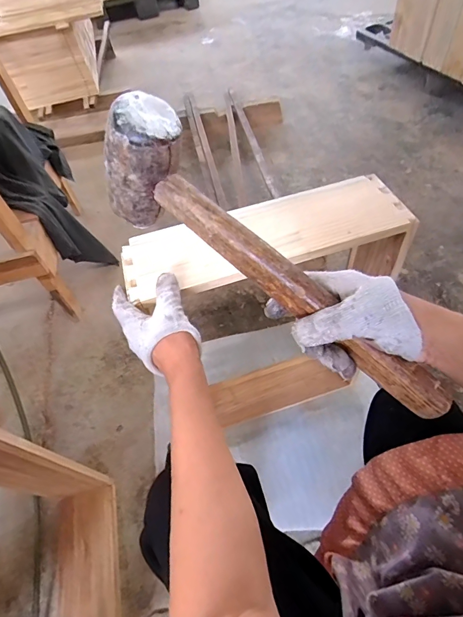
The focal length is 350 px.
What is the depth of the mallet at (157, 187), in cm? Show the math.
Opposite edges: (119, 94), (435, 417)
Real size: about 38.2 cm
Size in the image = sqrt((435 - 119)^2 + (417 - 94)^2) = 452 px
Distance from the camera = focal length * real size / size in the image = 350 * 38.2 / 452 = 29.6 cm
